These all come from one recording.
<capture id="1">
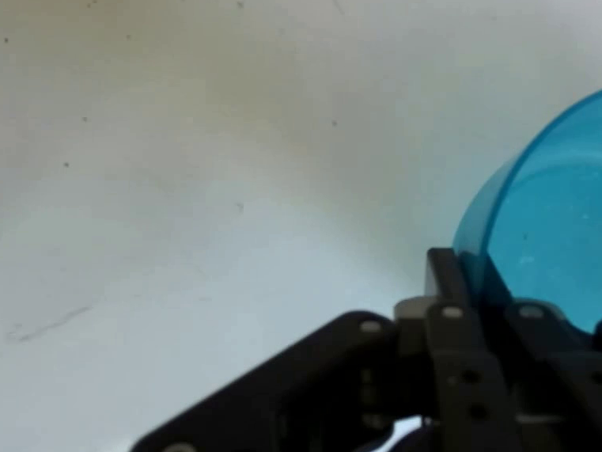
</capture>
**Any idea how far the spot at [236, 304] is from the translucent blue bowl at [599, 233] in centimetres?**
Straight-line distance, the spot at [236, 304] to the translucent blue bowl at [599, 233]: 13.3 cm.

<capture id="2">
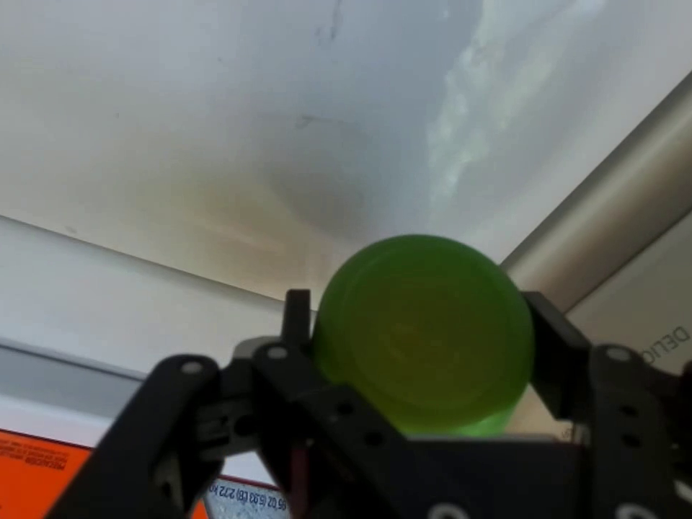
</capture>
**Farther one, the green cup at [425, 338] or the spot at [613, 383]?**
When the green cup at [425, 338] and the spot at [613, 383] are compared by camera distance, the farther is the green cup at [425, 338].

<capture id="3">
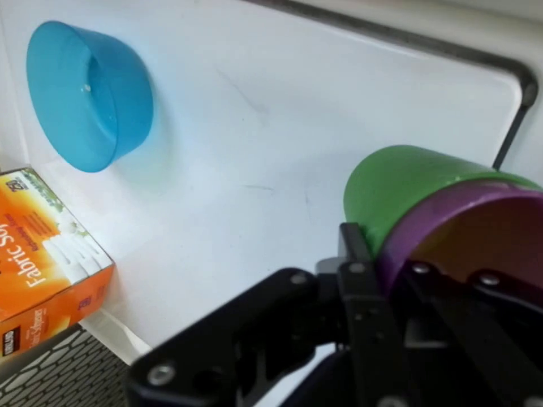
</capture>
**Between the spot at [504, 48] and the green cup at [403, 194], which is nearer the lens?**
Between the green cup at [403, 194] and the spot at [504, 48], the one closer to the camera is the green cup at [403, 194].

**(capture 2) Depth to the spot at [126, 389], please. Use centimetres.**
Along the camera's viewing axis, the spot at [126, 389] is 35.6 cm out.

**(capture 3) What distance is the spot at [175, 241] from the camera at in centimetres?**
The camera's distance to the spot at [175, 241] comes out to 40.1 cm.

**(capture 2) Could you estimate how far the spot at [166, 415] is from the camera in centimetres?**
The spot at [166, 415] is at a depth of 9.6 cm.

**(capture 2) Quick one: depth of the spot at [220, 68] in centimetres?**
The spot at [220, 68] appears at a camera distance of 17.7 cm.

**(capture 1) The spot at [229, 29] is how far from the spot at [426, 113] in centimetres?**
The spot at [426, 113] and the spot at [229, 29] are 8.0 cm apart.

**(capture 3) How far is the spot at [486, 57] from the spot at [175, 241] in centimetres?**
The distance from the spot at [486, 57] to the spot at [175, 241] is 30.3 cm.

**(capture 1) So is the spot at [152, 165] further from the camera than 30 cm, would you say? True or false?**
false

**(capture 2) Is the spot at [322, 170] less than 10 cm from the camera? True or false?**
false

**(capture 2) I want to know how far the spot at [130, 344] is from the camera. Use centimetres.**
The depth of the spot at [130, 344] is 28.0 cm.

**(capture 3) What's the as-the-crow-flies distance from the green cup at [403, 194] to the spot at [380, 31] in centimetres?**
The segment joining the green cup at [403, 194] and the spot at [380, 31] has a length of 11.6 cm.

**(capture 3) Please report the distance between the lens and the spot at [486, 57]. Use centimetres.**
Relative to the camera, the spot at [486, 57] sits at a depth of 19.4 cm.

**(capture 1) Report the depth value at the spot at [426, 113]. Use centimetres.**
The camera depth at the spot at [426, 113] is 22.2 cm.

